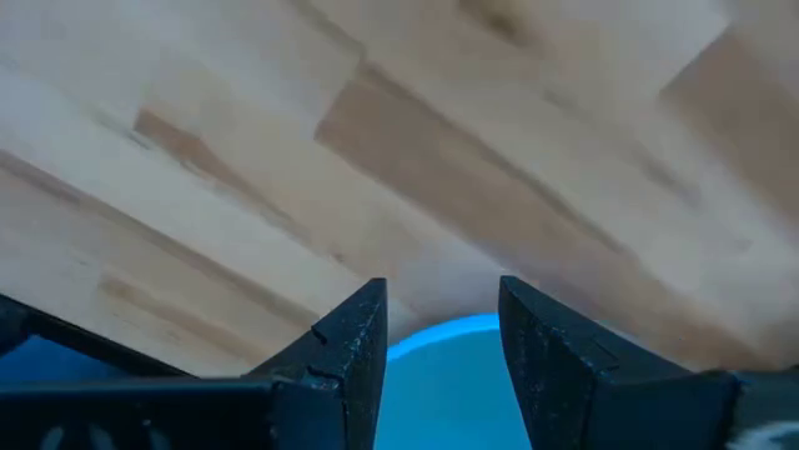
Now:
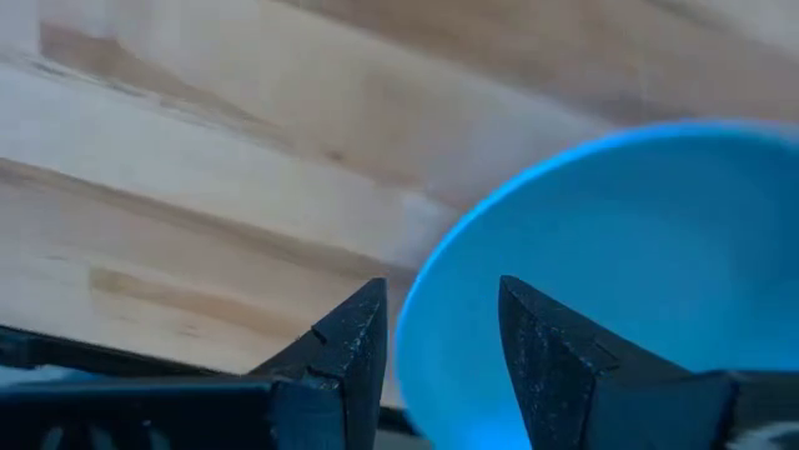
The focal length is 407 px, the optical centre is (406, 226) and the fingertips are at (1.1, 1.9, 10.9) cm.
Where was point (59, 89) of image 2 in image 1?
[140, 156]
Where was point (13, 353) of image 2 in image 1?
[4, 319]
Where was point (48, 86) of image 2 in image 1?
[129, 150]
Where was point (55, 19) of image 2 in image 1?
[153, 108]
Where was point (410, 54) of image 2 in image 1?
[413, 208]
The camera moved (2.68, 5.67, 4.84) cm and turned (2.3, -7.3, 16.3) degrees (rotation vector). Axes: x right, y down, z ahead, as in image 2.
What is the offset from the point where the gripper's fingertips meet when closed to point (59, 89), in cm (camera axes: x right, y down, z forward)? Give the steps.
Same point in image 1: (140, 156)
Lens distortion: small
With the camera's turn undone = (140, 156) rotated by (-2.3, 7.3, -16.3) degrees = (203, 242)
Shift in y = 242 − 89 = 153 px
Pixels from centre = 242 − 226 = 16 px
Depth = (focal length × move down − pixels from centre × move ahead) / shift = (407 × 5.67 − 16 × 4.84) / 153 = (2307.69 − 77.44) / 153 = 2230.25 / 153 = 14.6 cm
Right of the camera ≈ -12.7 cm
Down from the camera ≈ -5.0 cm
From the fingertips = (right, down, depth) − fingertips = (-12.7, -5.0, 14.6) − (1.1, 1.9, 10.9) = (-13.8, -6.9, 3.7) cm
Would the fingertips close on that exact spot? no
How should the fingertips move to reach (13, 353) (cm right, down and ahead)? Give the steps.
Same point in image 1: (4, 319)
Lens distortion: small
With the camera's turn undone = (4, 319) rotated by (-2.3, 7.3, -16.3) degrees = (129, 419)
Shift in x = 129 − 13 = 116 px
Pixels from centre = 129 − 406 = -277 px
Depth = (focal length × move right − pixels from centre × move ahead) / shift = (407 × 2.68 − (-277) × 4.84) / 116 = (1090.76 − (-1340.68)) / 116 = 2431.44 / 116 = 21.0 cm
Right of the camera ≈ -20.6 cm
Down from the camera ≈ 6.6 cm
From the fingertips = (right, down, depth) − fingertips = (-20.6, 6.6, 21.0) − (1.1, 1.9, 10.9) = (-21.7, 4.7, 10.1) cm
Would the fingertips close on that exact spot? no
